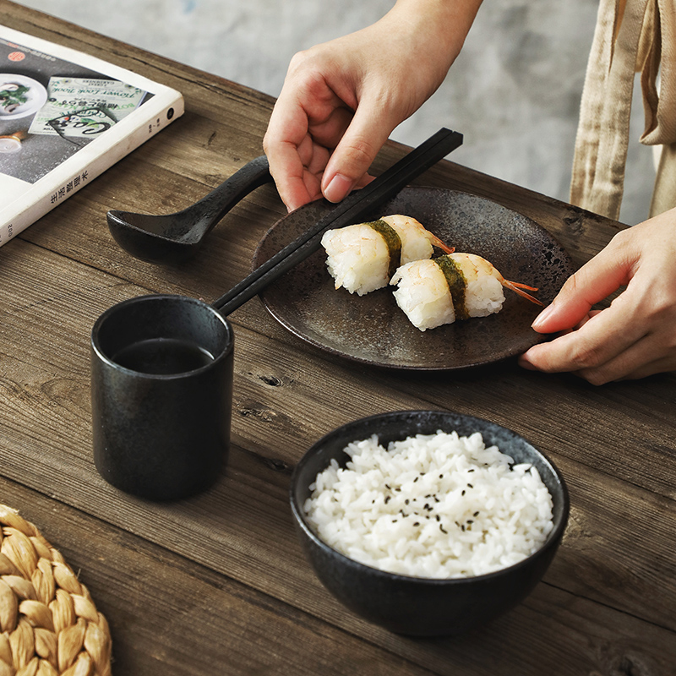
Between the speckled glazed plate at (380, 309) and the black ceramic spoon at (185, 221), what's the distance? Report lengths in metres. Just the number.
0.146
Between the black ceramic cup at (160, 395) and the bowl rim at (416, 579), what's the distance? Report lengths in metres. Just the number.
0.148
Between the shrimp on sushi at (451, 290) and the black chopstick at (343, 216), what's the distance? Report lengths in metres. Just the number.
0.102
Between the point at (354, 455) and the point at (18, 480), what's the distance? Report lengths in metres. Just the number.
0.178
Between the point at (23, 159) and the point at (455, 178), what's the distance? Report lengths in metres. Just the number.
0.307
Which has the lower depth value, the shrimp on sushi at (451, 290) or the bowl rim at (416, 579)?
bowl rim
